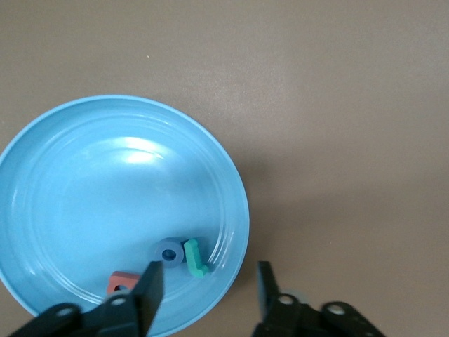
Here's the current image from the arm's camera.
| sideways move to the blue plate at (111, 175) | left by 8.4 cm |
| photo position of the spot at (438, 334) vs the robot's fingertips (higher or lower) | lower |
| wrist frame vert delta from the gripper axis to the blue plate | up by 5.4 cm |
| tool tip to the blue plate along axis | 6.2 cm |
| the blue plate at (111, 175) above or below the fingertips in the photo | above |
